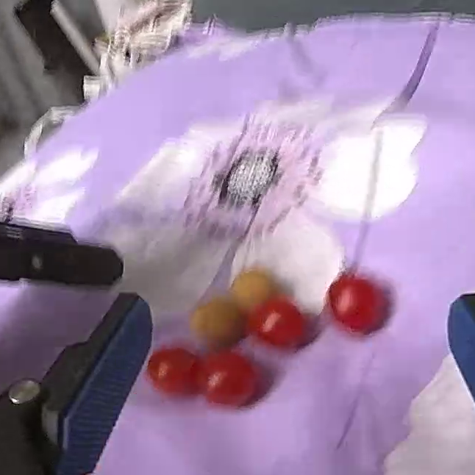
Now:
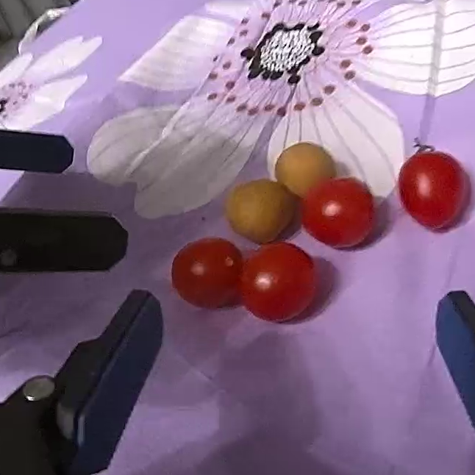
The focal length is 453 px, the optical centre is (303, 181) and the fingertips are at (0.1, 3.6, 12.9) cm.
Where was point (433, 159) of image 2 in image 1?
[355, 282]
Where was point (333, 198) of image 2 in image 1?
[273, 315]
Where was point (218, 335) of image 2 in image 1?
[179, 419]
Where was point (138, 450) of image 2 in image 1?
out of view
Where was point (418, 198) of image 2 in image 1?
[343, 312]
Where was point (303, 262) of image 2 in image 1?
[248, 364]
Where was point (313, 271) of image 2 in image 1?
[255, 371]
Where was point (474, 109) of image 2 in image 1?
[400, 230]
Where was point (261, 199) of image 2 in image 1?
[217, 315]
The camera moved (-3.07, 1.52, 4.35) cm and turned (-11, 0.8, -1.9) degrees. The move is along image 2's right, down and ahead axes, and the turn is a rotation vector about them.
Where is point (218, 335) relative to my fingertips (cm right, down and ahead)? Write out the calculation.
In image 1: (179, 419)
Lens distortion: too large to triangulate
Estimated depth ≈ 15.3 cm
Right of the camera ≈ -3.1 cm
Down from the camera ≈ 5.5 cm
Offset = (right, down, depth) - fingertips = (-3.1, 5.5, 15.3) - (0.1, 3.6, 12.9) = (-3.2, 1.9, 2.4) cm
Between the fingers? no
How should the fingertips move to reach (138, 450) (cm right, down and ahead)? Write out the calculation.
In image 1: out of view, so can't triangulate
Estimated depth ≈ 11.4 cm
Right of the camera ≈ -5.1 cm
Down from the camera ≈ 8.2 cm
Offset = (right, down, depth) - fingertips = (-5.1, 8.2, 11.4) - (0.1, 3.6, 12.9) = (-5.2, 4.6, -1.5) cm
Between the fingers? no
